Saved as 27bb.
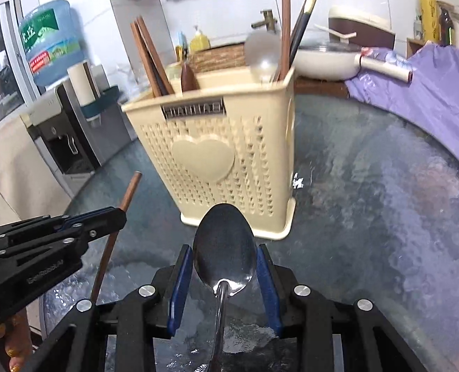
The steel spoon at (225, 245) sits 11.5 centimeters from the camera.
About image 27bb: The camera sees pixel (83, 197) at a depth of 37.0 centimeters.
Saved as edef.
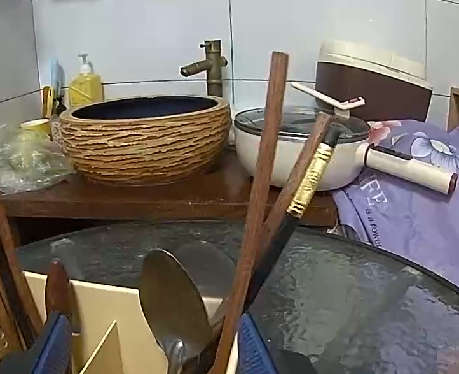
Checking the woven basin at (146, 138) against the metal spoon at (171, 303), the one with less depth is the metal spoon.
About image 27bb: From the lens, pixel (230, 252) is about 11.4 centimeters away.
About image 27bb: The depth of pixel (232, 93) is 12.7 centimeters.
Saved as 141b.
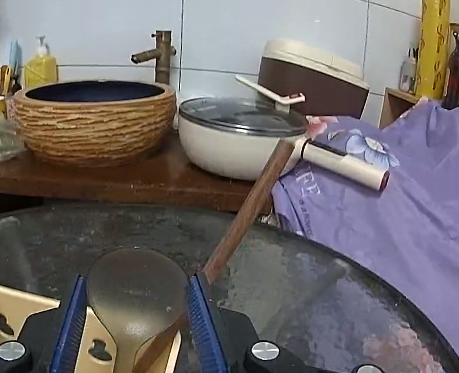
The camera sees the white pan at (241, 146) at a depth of 67.2 centimeters.
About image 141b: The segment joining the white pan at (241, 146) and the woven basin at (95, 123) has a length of 28.0 centimeters.
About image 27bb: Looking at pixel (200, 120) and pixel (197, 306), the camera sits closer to pixel (200, 120).
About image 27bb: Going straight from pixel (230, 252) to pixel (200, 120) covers 9.4 centimeters.
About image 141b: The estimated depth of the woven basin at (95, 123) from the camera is 64.3 centimeters.
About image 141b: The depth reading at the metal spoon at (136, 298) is 11.5 centimeters.
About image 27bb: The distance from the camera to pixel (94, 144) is 77.2 centimeters.
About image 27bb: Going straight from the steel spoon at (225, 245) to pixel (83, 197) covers 39.1 centimeters.
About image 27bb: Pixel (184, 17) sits 87.5 centimeters from the camera.
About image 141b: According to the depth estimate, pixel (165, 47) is 91.9 centimeters from the camera.
